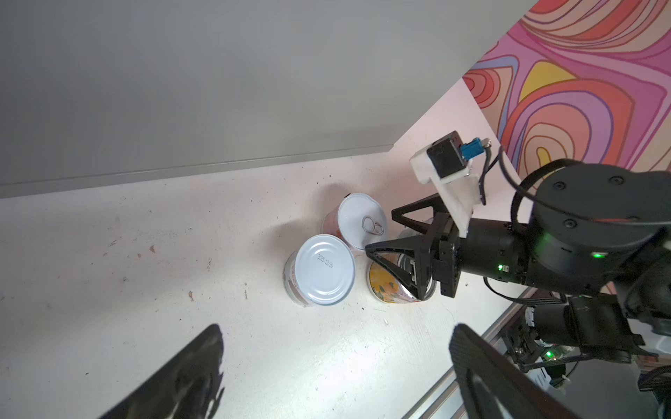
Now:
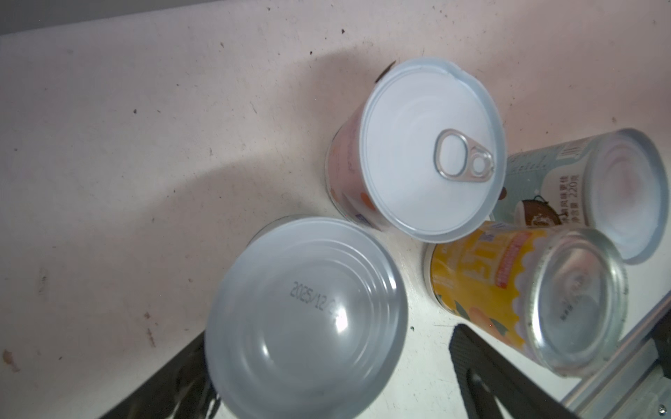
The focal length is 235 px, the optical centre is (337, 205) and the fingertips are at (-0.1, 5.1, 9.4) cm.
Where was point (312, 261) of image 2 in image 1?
[325, 249]
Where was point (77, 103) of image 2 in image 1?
[232, 196]
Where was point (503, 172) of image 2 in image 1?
[387, 232]
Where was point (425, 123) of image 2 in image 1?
[359, 213]
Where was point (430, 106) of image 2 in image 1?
[361, 208]
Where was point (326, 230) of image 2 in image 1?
[328, 239]
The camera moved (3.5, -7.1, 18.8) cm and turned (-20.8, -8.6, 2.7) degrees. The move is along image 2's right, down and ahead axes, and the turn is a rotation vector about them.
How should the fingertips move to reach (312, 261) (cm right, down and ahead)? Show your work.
In image 1: (325, 249)
Lens distortion: small
With the camera's turn undone = (325, 249) rotated by (20.8, 8.6, -2.7) degrees = (361, 162)
Shift in y = 162 − 261 = -99 px
Pixels from centre = 162 − 205 = -43 px
Depth = (focal length × move down − pixels from centre × move ahead) / shift = (235 × (-7.1) − (-43) × 18.8) / (-99) = (-1668.5 − (-808.4)) / (-99) = -860.1 / (-99) = 8.7 cm
Right of the camera = (x − centre x) × depth / focal length = (312 − 337) × 8.7 / 235 = -0.9 cm
Down from the camera = (y − centre y) × depth / focal length = (261 − 205) × 8.7 / 235 = 2.1 cm
Offset = (right, down, depth) − fingertips = (-0.9, 2.1, 8.7) − (-0.1, 5.1, 9.4) = (-0.8, -3.0, -0.7) cm
Between the fingers? no
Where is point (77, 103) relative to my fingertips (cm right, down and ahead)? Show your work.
In image 1: (232, 196)
Lens distortion: small
With the camera's turn undone = (232, 196) rotated by (20.8, 8.6, -2.7) degrees = (263, 113)
Shift in x = 263 − 77 = 186 px
Pixels from centre = 263 − 337 = -74 px
Depth = (focal length × move right − pixels from centre × move ahead) / shift = (235 × 3.5 − (-74) × 18.8) / 186 = (822.5 − (-1391.2)) / 186 = 2213.7 / 186 = 11.9 cm
Right of the camera ≈ -13.3 cm
Down from the camera ≈ -4.9 cm
Offset = (right, down, depth) − fingertips = (-13.3, -4.9, 11.9) − (-0.1, 5.1, 9.4) = (-13.2, -10.0, 2.5) cm
Between the fingers? no
